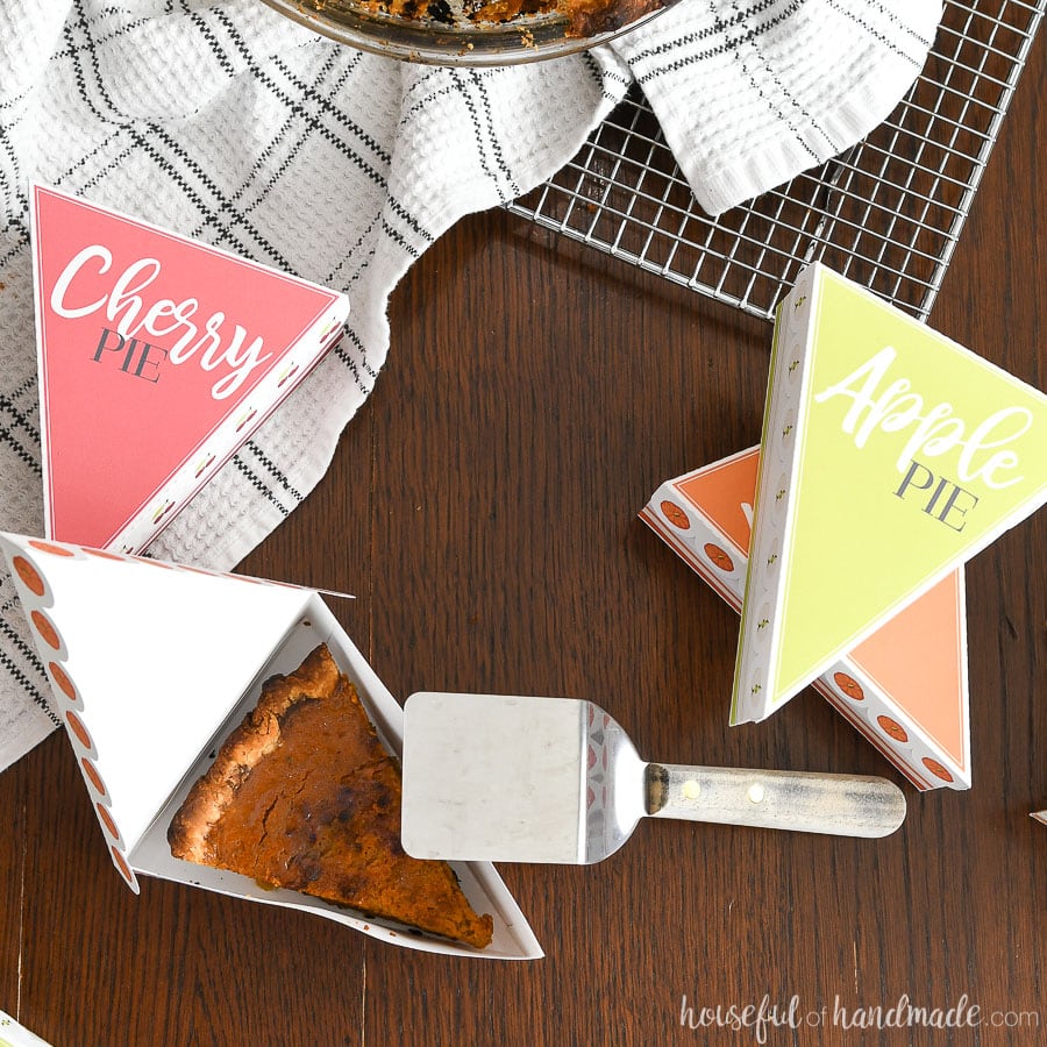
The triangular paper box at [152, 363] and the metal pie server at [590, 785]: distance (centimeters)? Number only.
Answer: 22.7
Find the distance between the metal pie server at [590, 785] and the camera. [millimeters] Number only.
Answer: 629
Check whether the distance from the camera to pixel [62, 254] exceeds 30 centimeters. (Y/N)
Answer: Y
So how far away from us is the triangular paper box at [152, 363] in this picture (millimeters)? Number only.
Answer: 634
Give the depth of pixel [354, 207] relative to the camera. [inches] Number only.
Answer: 26.9
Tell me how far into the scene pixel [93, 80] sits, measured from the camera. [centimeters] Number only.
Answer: 67.3
